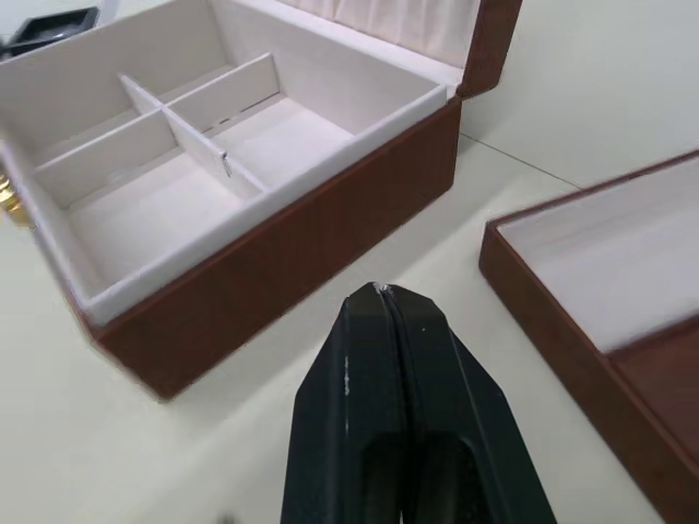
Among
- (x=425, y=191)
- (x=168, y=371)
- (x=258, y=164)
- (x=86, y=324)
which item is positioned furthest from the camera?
(x=258, y=164)

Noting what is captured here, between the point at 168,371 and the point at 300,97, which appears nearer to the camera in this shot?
the point at 168,371

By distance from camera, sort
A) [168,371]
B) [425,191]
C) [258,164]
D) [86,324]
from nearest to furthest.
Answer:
[86,324]
[168,371]
[425,191]
[258,164]

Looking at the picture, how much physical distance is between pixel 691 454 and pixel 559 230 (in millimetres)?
98

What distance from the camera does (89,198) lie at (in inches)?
9.50

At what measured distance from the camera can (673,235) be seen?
0.19 m

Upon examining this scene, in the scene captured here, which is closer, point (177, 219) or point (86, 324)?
point (86, 324)

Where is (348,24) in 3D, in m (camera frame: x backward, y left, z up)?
(-0.243, 0.000, 0.136)

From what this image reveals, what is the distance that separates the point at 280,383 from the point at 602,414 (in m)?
0.11

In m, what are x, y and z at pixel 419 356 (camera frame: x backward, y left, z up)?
(-0.066, -0.011, -0.015)

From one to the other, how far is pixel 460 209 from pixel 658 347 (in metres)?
0.10

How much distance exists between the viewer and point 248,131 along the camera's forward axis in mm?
264

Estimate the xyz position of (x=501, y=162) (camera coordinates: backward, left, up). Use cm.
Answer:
(-23.6, -8.6, 5.5)

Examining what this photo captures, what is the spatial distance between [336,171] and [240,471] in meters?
0.11

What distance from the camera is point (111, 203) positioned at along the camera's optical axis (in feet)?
0.77

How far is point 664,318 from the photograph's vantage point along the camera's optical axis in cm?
16.4

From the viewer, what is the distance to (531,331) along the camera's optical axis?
0.16 metres

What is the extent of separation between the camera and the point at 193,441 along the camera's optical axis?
6.10 inches

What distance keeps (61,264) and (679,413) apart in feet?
0.65

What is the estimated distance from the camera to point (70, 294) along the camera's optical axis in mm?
132

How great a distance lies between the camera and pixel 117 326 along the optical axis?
13.2cm

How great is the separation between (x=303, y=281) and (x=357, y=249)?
3.1 cm

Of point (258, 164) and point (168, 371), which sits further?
point (258, 164)
